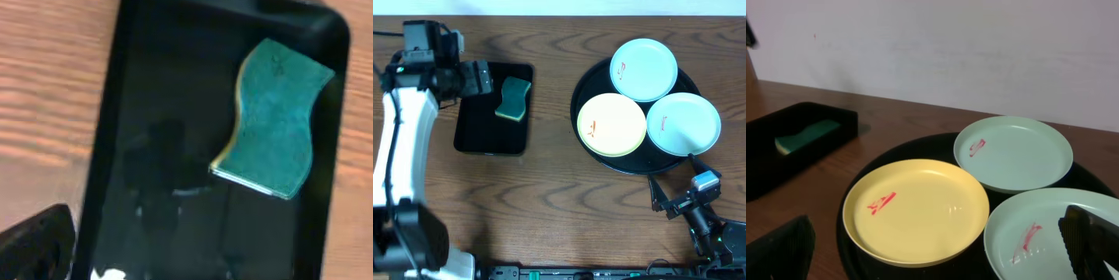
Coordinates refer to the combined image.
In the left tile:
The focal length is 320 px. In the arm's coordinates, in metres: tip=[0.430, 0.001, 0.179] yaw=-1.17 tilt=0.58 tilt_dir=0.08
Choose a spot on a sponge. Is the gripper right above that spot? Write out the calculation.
Sponge: at (274, 119)
Spot straight below the gripper: (182, 168)
Error right in the picture ≈ 0.071 m
Error up in the picture ≈ 0.042 m
Picture right, in the arm's axes = (cos(yaw), sin(yaw)) = (cos(-1.17), sin(-1.17)) = (0.390, -0.921)
Picture up, in the arm's axes = (-sin(yaw), cos(yaw)) = (0.921, 0.390)
Move = error right × picture right + error up × picture up = 0.071 × (0.390, -0.921) + 0.042 × (0.921, 0.390) = (0.066, -0.049) m
Target = tip + move = (0.430, 0.001) + (0.066, -0.049) = (0.496, -0.048) m
Distance to move = √(0.066² + (-0.049)²) = 0.082 m
Lined up (within 0.02 m)? 0.082 ≥ 0.02, so no
